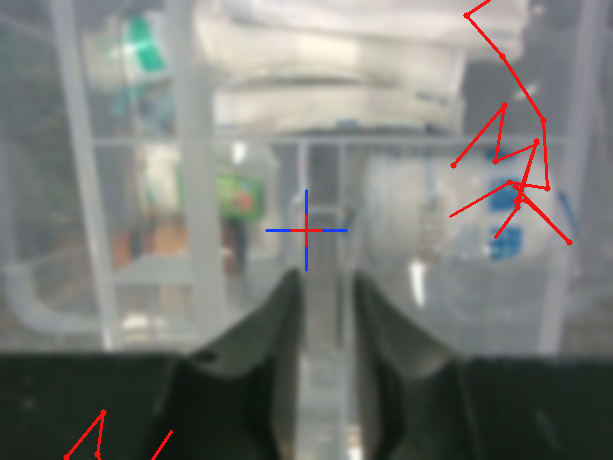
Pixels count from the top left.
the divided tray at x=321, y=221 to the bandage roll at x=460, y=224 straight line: 4.4 cm
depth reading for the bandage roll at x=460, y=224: 12.4 cm
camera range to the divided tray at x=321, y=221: 13.6 cm
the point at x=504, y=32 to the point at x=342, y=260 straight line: 8.5 cm
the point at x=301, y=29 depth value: 12.5 cm
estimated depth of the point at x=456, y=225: 12.4 cm
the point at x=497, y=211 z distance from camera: 12.0 cm
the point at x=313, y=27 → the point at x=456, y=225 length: 7.4 cm
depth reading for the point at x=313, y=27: 12.3 cm
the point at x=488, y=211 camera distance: 12.1 cm
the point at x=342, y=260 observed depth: 13.9 cm
